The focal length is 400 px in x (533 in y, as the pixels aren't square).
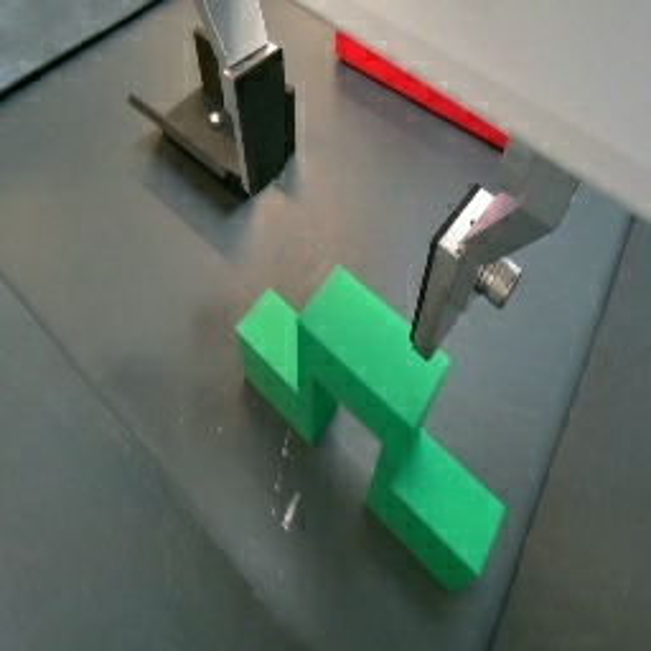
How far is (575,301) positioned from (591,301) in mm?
12

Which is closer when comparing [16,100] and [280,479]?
[280,479]

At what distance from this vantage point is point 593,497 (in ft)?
0.702

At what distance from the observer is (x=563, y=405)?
26.8 centimetres

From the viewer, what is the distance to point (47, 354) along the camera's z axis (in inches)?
10.19

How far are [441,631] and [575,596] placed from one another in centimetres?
6.7

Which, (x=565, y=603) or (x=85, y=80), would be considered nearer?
(x=565, y=603)

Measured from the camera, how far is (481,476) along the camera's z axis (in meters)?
0.247

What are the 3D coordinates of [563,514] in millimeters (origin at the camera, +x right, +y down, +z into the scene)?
(136, 79, 218)

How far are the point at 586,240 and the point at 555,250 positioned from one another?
0.030m

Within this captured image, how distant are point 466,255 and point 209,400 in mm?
202

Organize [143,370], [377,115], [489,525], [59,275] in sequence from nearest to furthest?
1. [489,525]
2. [143,370]
3. [59,275]
4. [377,115]

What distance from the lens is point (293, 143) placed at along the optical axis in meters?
0.365

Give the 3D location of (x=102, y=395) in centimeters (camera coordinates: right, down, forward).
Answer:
(-14.6, 3.6, 26.7)

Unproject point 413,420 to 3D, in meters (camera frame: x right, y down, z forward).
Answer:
(0.037, 0.028, 0.154)

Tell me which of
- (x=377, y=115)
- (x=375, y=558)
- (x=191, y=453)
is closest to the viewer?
(x=375, y=558)

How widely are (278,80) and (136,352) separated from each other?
0.195m

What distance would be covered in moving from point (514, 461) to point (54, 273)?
35.1 cm

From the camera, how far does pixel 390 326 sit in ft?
0.568

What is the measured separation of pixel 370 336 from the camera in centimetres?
17.1

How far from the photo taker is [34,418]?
0.727 feet

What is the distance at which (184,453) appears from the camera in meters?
0.250

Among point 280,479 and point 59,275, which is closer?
point 280,479
